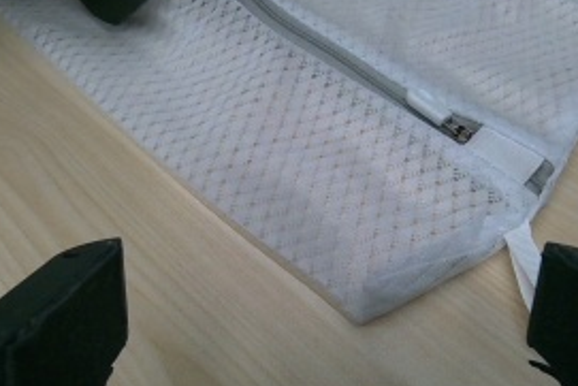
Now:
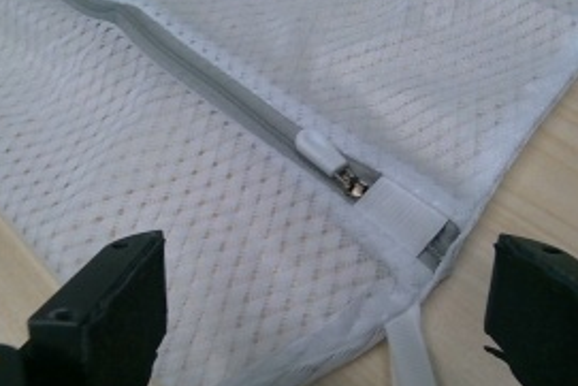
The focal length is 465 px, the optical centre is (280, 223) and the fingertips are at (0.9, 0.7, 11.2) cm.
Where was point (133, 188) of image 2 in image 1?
[264, 128]
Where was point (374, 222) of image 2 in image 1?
[484, 158]
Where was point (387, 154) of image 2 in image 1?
[484, 110]
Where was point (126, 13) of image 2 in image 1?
out of view
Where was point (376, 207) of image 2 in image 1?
[484, 148]
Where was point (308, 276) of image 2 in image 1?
[430, 199]
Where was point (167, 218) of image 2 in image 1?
[297, 152]
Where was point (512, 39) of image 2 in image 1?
[570, 34]
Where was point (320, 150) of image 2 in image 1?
[430, 103]
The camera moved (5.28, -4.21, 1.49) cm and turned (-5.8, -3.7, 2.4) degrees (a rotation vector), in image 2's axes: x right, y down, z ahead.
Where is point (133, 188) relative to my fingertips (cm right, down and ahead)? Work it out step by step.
Match in image 1: (264, 128)
Lens distortion: small
Corrected for the turn = (264, 128) rotated by (5.8, 3.7, -2.4) degrees = (289, 78)
Parallax in x = 289 - 133 = 156 px
Pixels from centre = 289 - 280 = 9 px
Depth = (focal length * move right - pixels from centre * move ahead) / parallax = (465 * 5.28 - 9 * 1.49) / 156 = (2455.2 - 13.41) / 156 = 2441.79 / 156 = 15.7 cm
Right of the camera = (x - centre x) * depth / focal length = (133 - 280) * 15.7 / 465 = -5.0 cm
Down from the camera = (y - centre y) * depth / focal length = (188 - 223) * 15.7 / 465 = -1.2 cm
From the fingertips = (right, down, depth) - fingertips = (-5.0, -1.2, 15.7) - (0.9, 0.7, 11.2) = (-5.9, -1.9, 4.5) cm
Would the fingertips close on that exact spot? no
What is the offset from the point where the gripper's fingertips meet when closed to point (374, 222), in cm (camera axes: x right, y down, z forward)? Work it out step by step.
Match in image 1: (484, 158)
Lens distortion: small
Corrected for the turn = (484, 158) rotated by (5.8, 3.7, -2.4) degrees = (522, 97)
Parallax in x = 522 - 374 = 148 px
Pixels from centre = 522 - 280 = 242 px
Depth = (focal length * move right - pixels from centre * move ahead) / parallax = (465 * 5.28 - 242 * 1.49) / 148 = (2455.2 - 360.58) / 148 = 2094.62 / 148 = 14.2 cm
Right of the camera = (x - centre x) * depth / focal length = (374 - 280) * 14.2 / 465 = 2.9 cm
Down from the camera = (y - centre y) * depth / focal length = (222 - 223) * 14.2 / 465 = 0.0 cm
From the fingertips = (right, down, depth) - fingertips = (2.9, 0.0, 14.2) - (0.9, 0.7, 11.2) = (2.0, -0.7, 3.0) cm
Would the fingertips close on that exact spot? no
